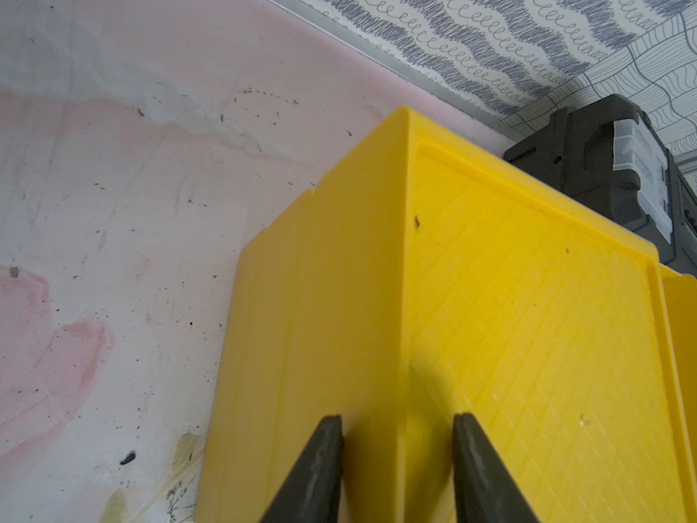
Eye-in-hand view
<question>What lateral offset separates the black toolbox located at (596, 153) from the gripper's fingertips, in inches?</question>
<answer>Roughly 8.8 in to the right.</answer>
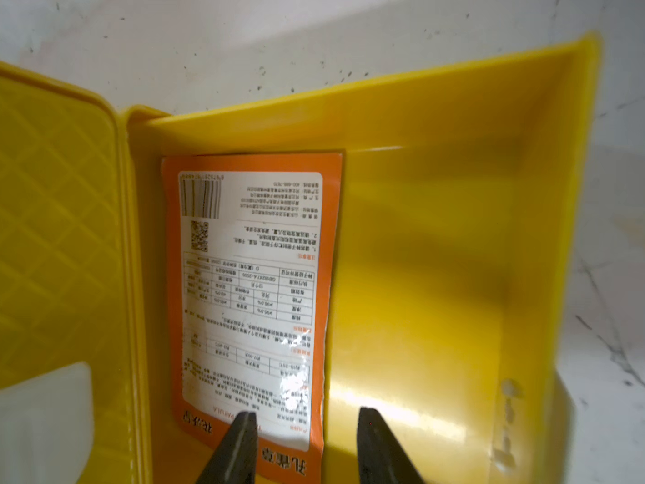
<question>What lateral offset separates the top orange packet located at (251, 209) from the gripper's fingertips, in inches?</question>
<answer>Roughly 1.2 in to the left.</answer>
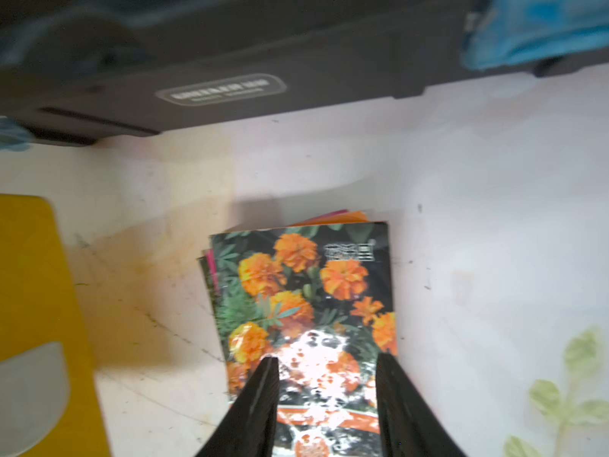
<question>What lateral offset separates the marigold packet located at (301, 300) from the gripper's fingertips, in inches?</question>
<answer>Roughly 0.6 in to the left.</answer>
